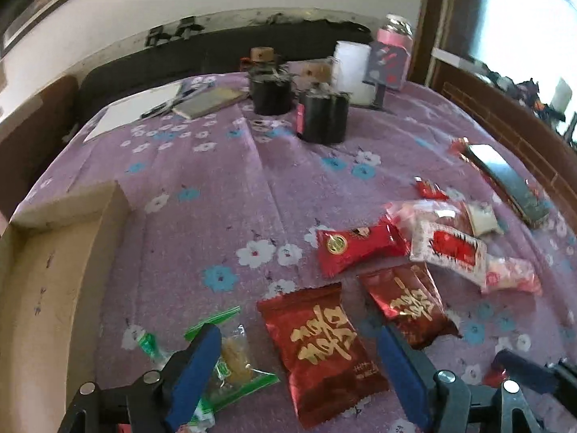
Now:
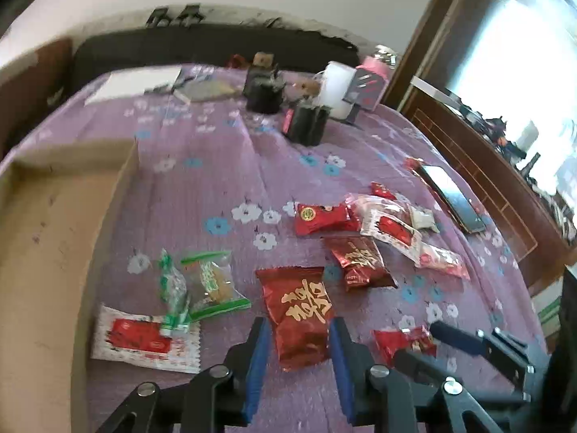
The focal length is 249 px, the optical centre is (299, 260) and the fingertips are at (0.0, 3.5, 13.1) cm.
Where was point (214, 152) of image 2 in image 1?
[213, 175]
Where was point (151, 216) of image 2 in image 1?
[143, 273]
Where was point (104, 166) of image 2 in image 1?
[89, 217]
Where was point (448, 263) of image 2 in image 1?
[519, 278]
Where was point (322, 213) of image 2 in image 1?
[356, 241]
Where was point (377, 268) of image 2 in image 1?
[435, 317]
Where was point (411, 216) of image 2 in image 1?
[470, 219]
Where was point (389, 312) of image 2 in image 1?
[450, 365]
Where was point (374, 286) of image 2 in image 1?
[431, 342]
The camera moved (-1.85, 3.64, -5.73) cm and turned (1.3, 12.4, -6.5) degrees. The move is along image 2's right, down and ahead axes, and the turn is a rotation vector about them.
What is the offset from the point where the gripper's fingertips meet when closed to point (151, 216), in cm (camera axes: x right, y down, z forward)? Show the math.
In image 1: (143, 273)
Lens distortion: large, but it has little effect on this depth
Without the rotation = (143, 273) rotated by (-1.3, -12.4, 6.5) degrees = (54, 257)
Shift in x = 54 - 151 = -97 px
Pixels from centre = 54 - 299 = -245 px
Depth = (focal length * move right - pixels from centre * move ahead) / shift = (249 * (-1.85) - (-245) * (-5.73)) / (-97) = (-460.65 - 1403.85) / (-97) = -1864.5 / (-97) = 19.2 cm
Right of the camera: about -13.2 cm
Down from the camera: about -4.0 cm
From the fingertips = (right, down, depth) - fingertips = (-13.2, -4.0, 19.2) - (0.0, 3.5, 13.1) = (-13.2, -7.5, 6.1) cm
Between the fingers? no
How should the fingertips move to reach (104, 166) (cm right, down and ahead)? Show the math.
In image 1: (89, 217)
Lens distortion: large, but it has little effect on this depth
Without the rotation = (89, 217) rotated by (-1.3, -12.4, 6.5) degrees = (-16, 180)
Shift in x = -16 - 104 = -120 px
Pixels from centre = -16 - 299 = -315 px
Depth = (focal length * move right - pixels from centre * move ahead) / shift = (249 * (-1.85) - (-315) * (-5.73)) / (-120) = (-460.65 - 1804.95) / (-120) = -2265.6 / (-120) = 18.9 cm
Right of the camera: about -20.6 cm
Down from the camera: about -10.0 cm
From the fingertips = (right, down, depth) - fingertips = (-20.6, -10.0, 18.9) - (0.0, 3.5, 13.1) = (-20.6, -13.5, 5.8) cm
Between the fingers? no
